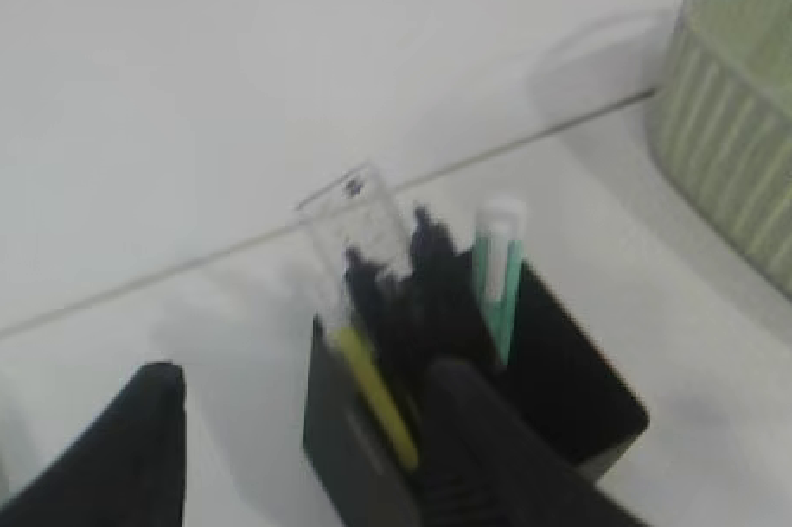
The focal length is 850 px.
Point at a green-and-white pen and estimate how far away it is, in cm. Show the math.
Location: (495, 265)
Edges: (473, 280), (519, 282)
Size in pixels = sqrt((519 - 473)^2 + (282 - 280)^2) = 46 px
Actual size ≈ 1.5 cm
Distance = focal length * actual size / size in pixels = 850 * 1.5 / 46 = 27.7 cm
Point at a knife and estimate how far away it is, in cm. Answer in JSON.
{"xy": [369, 391], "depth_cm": 25.2}
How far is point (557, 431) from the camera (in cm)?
27.4
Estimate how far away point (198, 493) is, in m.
0.326
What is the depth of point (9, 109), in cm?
44.9
